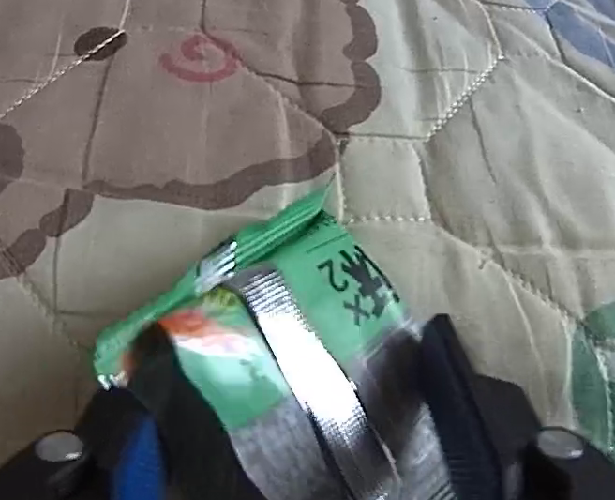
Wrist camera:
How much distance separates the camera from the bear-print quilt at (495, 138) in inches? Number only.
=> 6.7
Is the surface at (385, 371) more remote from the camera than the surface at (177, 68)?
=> no
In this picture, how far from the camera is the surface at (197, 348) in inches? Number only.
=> 3.8
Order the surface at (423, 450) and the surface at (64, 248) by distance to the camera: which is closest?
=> surface at (423, 450)
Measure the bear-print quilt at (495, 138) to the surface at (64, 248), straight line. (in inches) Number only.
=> 5.1
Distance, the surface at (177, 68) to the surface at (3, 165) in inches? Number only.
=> 2.4
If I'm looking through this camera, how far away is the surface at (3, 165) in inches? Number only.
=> 5.8
